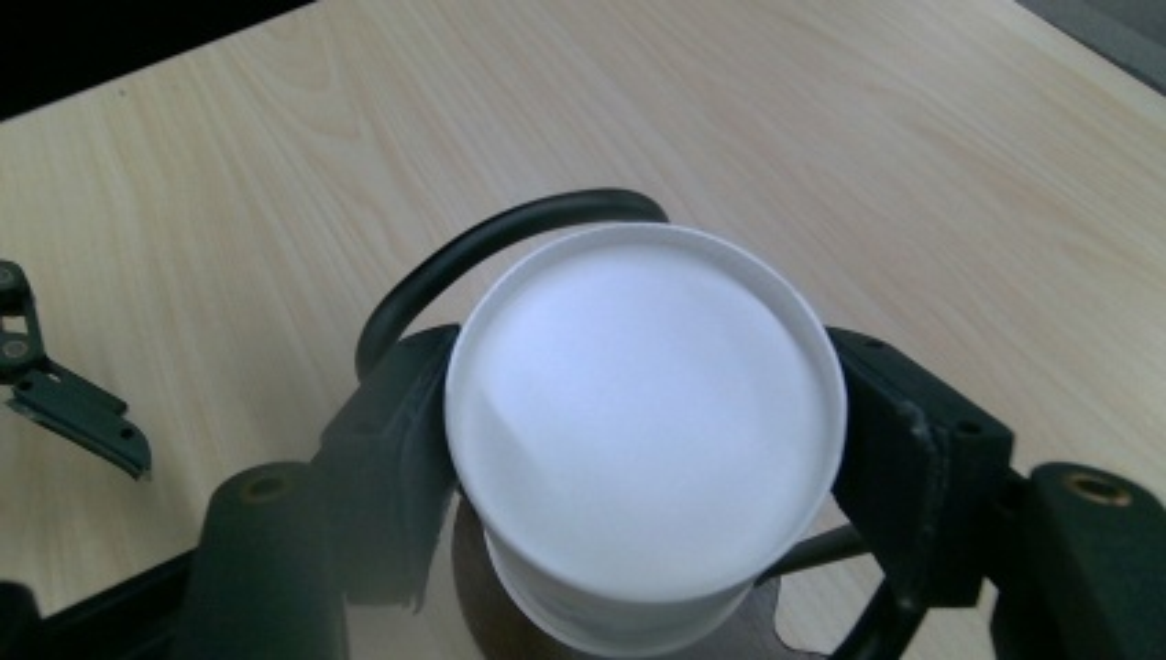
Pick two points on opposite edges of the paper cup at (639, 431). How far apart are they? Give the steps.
Actual span ≈ 5.1 cm
Edge pixels: (494, 286), (770, 562)
Span in the image = √((770 − 494)² + (562 − 286)²) = 390 px
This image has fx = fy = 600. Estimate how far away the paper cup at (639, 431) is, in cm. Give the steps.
Depth = focal length × actual span / span in the image = 600 × 5.1 / 390 = 7.8 cm
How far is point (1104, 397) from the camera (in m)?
0.226
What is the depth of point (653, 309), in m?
0.087
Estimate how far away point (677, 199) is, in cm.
27.3
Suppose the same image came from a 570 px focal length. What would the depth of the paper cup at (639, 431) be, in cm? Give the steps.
Depth = focal length × actual span / span in the image = 570 × 5.1 / 390 = 7.5 cm
